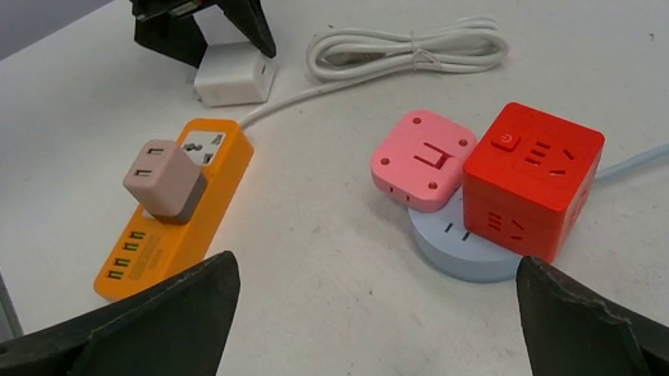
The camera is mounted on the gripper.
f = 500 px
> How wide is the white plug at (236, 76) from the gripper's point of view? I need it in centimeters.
6.8 centimeters wide.
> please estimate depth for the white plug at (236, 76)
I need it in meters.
Close to 0.436 meters.
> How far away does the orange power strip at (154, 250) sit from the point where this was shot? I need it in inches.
Its depth is about 13.4 inches.
